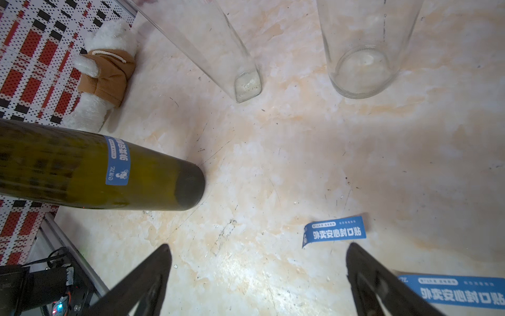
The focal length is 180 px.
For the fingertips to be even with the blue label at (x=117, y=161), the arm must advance 10.3 cm.
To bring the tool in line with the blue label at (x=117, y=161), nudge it left.
